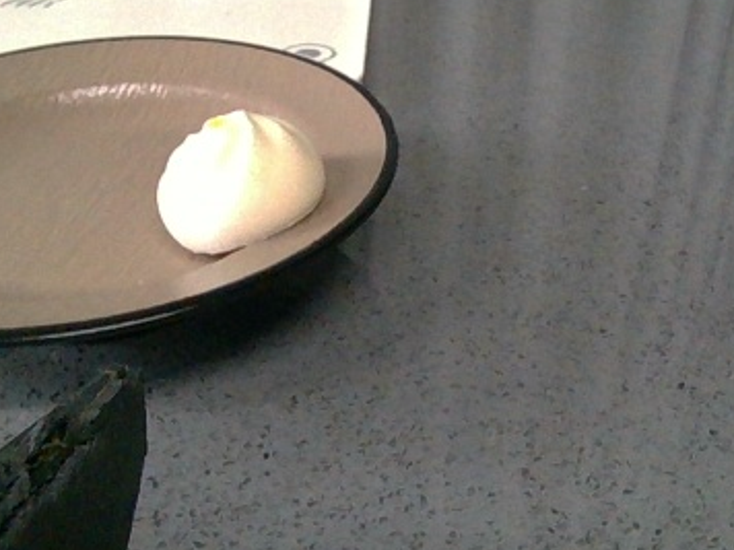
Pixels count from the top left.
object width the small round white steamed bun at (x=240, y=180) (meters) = 0.057
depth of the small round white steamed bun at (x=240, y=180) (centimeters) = 25.8
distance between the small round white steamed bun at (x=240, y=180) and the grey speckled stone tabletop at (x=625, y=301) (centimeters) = 14.9
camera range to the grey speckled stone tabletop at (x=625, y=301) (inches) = 12.0
